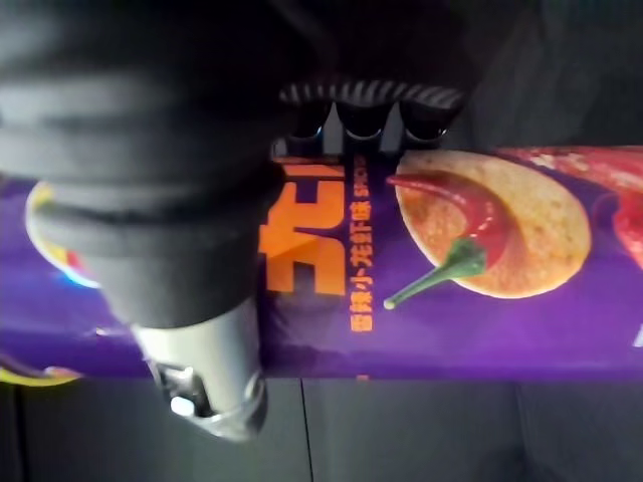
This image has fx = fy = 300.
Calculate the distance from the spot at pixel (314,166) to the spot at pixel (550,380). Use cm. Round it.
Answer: approximately 10 cm
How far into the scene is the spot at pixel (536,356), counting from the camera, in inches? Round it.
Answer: approximately 3 in
